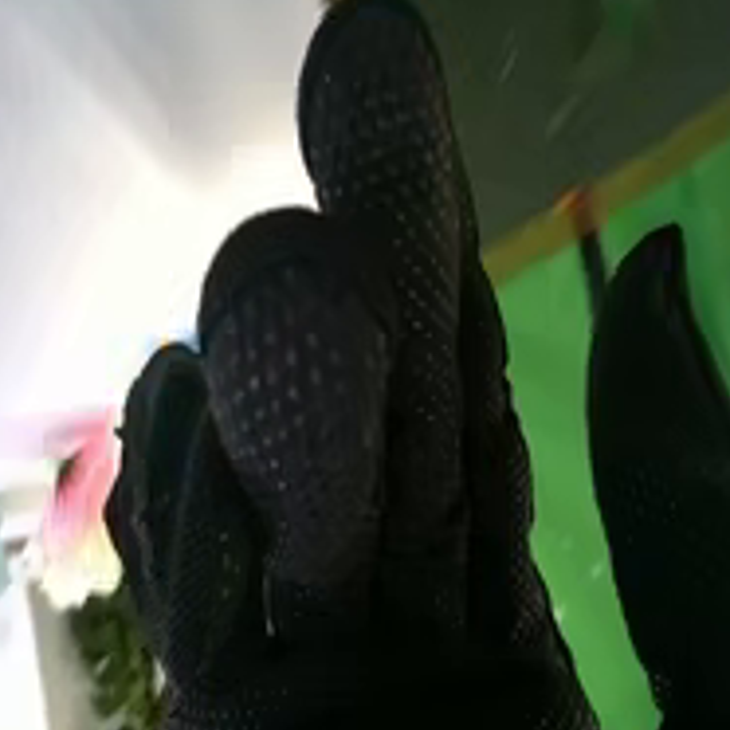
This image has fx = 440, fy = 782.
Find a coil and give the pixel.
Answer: No coil in this image
